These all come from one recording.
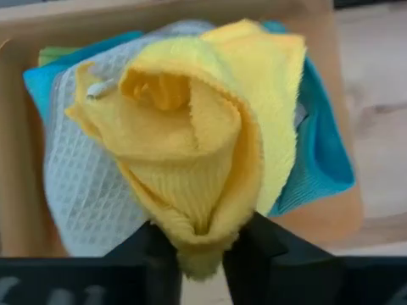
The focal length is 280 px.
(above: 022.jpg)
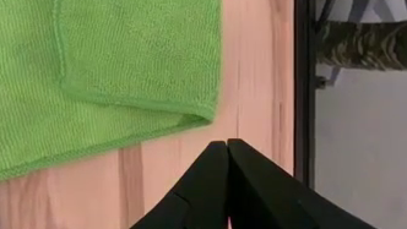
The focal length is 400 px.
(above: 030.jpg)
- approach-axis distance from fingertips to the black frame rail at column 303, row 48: 8.3 in
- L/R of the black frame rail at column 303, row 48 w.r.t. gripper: Right
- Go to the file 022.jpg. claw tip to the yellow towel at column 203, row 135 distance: 1.5 in
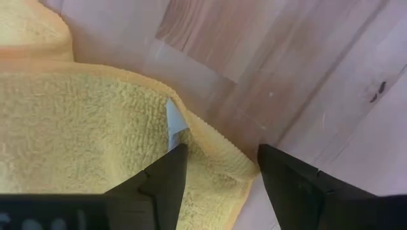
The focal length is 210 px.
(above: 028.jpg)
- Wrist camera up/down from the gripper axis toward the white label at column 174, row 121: Up
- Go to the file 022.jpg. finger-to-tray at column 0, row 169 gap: 7.0 in
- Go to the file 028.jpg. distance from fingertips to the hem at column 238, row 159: 0.4 in
